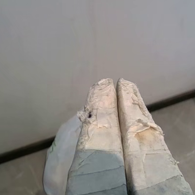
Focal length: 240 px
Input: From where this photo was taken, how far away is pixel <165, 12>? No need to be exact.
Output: 69 centimeters
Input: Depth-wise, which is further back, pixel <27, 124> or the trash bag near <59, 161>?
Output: pixel <27, 124>
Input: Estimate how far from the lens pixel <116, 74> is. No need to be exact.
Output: 79 centimeters
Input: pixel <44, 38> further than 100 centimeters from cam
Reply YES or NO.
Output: NO
